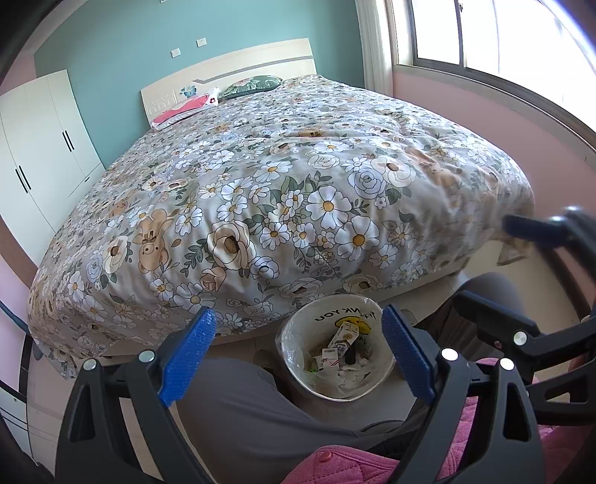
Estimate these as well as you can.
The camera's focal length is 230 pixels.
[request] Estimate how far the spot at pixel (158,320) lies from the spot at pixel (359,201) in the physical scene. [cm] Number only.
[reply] 47.2
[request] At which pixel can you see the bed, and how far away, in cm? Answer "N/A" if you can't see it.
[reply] (283,178), 41.3 centimetres
